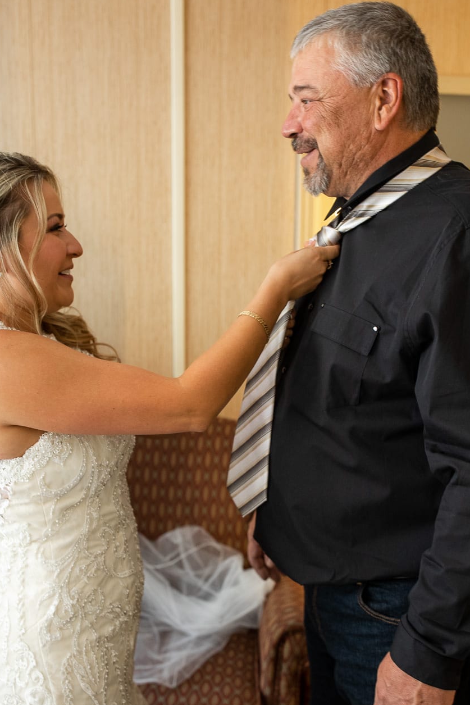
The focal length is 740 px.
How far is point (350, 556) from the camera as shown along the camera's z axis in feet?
4.56

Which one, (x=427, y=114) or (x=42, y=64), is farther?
(x=42, y=64)

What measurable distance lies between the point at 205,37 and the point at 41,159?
72 cm

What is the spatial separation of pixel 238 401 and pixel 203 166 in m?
0.89

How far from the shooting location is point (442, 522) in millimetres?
1197

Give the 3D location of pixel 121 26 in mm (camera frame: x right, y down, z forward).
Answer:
(-394, -1128, 2637)

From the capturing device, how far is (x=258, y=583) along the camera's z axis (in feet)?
7.63

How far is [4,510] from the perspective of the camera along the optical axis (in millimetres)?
1375

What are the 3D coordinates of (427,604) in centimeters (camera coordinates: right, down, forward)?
(32, 41, 119)

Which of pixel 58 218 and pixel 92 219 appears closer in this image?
pixel 58 218

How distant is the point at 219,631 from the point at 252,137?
1726 millimetres

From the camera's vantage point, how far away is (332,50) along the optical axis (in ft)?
4.75

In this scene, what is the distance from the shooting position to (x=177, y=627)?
225 centimetres

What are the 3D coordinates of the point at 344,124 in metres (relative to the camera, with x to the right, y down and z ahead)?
(0.21, -0.44, 1.45)

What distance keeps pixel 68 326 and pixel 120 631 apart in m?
0.68

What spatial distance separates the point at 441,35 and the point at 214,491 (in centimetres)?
187

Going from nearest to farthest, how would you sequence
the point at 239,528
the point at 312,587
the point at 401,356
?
the point at 401,356 < the point at 312,587 < the point at 239,528

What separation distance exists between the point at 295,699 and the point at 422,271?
1.28m

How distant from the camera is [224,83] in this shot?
8.93ft

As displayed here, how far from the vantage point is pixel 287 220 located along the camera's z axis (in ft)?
9.23

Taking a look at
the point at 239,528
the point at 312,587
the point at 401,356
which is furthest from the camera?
the point at 239,528

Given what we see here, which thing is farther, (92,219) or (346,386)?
(92,219)

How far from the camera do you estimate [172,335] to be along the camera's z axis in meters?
2.81
